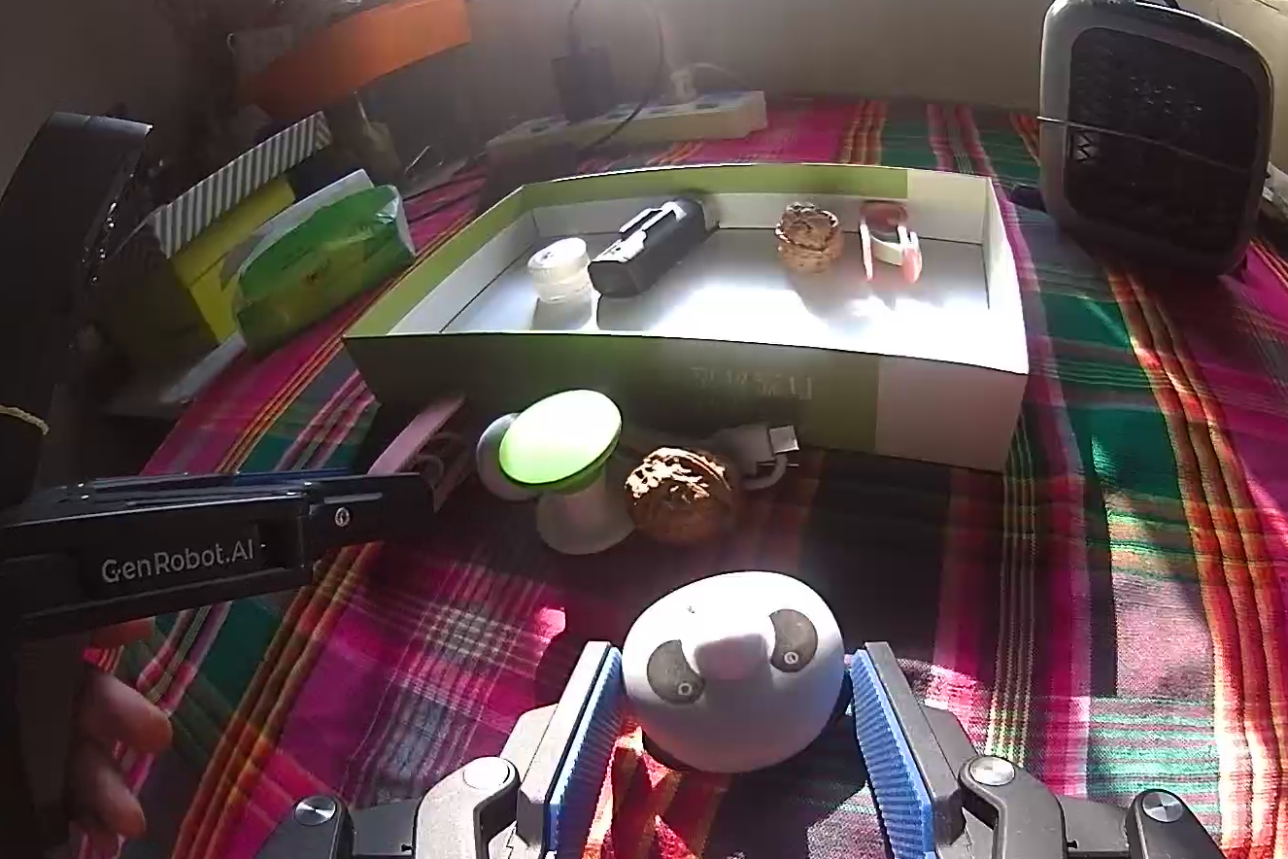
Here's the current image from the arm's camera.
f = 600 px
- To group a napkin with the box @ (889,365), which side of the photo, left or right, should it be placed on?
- right
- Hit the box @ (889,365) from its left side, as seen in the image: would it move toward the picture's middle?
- no
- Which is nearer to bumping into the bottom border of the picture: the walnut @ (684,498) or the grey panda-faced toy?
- the grey panda-faced toy
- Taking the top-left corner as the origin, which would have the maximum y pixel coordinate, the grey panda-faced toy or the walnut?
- the grey panda-faced toy
